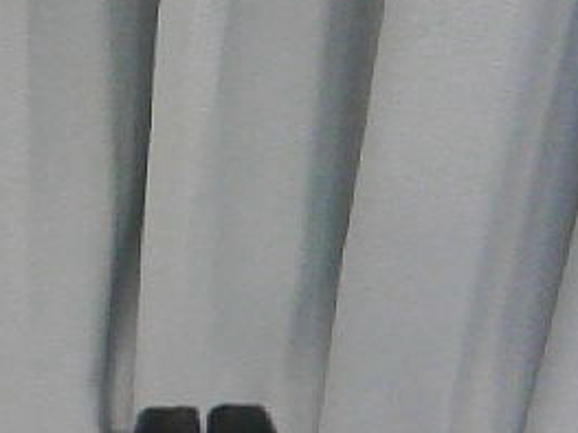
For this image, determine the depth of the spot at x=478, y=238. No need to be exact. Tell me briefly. Approximately 58 cm.
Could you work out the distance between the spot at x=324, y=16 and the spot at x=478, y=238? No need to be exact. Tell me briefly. 14 cm
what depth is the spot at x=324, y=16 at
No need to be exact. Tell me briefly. The depth is 55 cm.
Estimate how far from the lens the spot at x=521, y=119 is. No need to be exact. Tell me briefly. It's roughly 57 cm from the lens.
